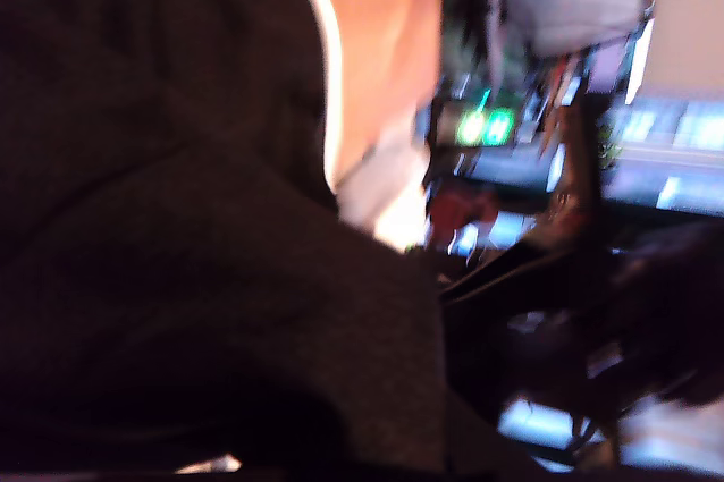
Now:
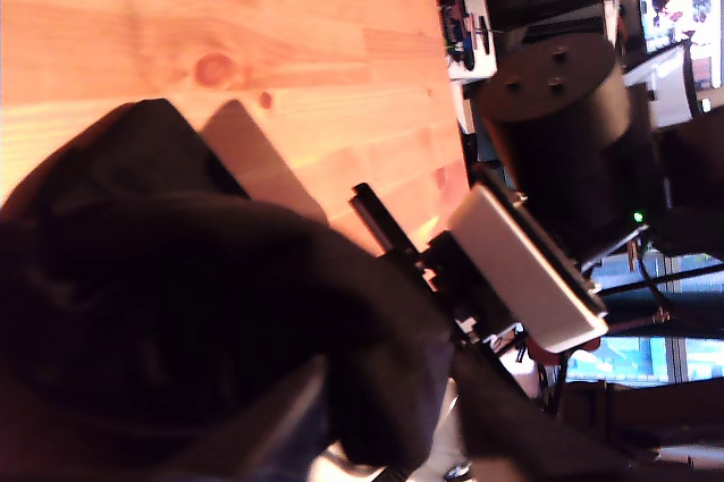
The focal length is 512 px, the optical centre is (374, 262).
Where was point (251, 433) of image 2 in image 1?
on the gripper
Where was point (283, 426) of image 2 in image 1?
on the gripper
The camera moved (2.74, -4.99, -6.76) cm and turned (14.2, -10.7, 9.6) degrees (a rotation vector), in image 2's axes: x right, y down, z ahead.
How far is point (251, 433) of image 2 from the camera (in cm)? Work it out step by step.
Same point in image 1: it moves with the camera, so can't triangulate
Depth by eye ≈ 9.1 cm
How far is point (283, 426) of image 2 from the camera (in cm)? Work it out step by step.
Same point in image 1: it moves with the camera, so can't triangulate
Depth by eye ≈ 9.4 cm
